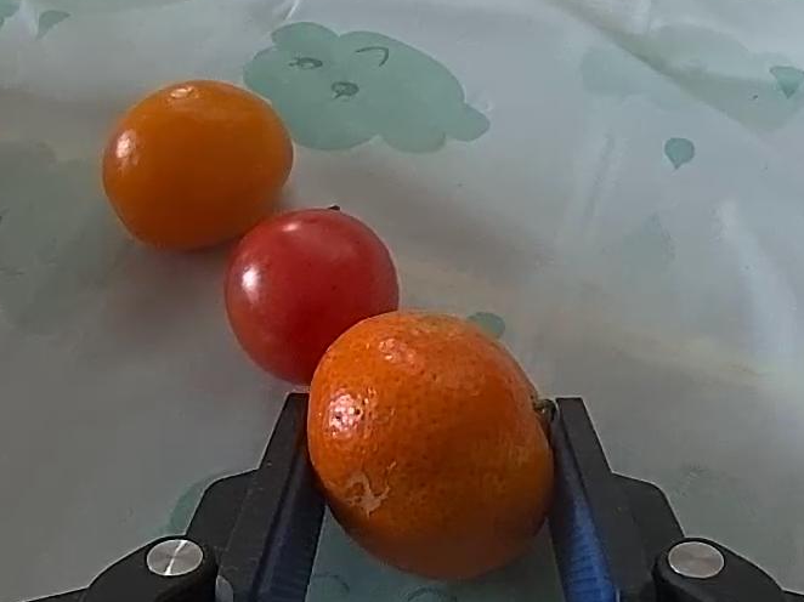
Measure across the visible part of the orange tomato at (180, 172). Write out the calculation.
Physical size ~ 3.8 cm
Endpoints: (113, 206), (280, 122)
Size in the image = sqrt((280 - 113)**2 + (206 - 122)**2) = 187 px
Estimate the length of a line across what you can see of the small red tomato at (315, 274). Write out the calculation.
Physical size ~ 3.0 cm
Endpoints: (238, 340), (369, 230)
Size in the image = sqrt((369 - 238)**2 + (340 - 230)**2) = 171 px
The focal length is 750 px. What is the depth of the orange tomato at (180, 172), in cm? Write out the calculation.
Distance = focal length * physical size / size in the image = 750 * 3.8 / 187 = 15.2 cm
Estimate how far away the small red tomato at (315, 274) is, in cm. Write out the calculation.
Distance = focal length * physical size / size in the image = 750 * 3.0 / 171 = 13.2 cm
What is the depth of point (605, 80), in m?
0.189
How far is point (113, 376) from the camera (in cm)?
13.8
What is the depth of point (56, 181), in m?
0.171
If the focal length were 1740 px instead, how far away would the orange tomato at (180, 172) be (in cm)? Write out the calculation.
Distance = focal length * physical size / size in the image = 1740 * 3.8 / 187 = 35.4 cm
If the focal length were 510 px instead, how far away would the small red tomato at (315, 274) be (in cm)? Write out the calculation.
Distance = focal length * physical size / size in the image = 510 * 3.0 / 171 = 8.9 cm
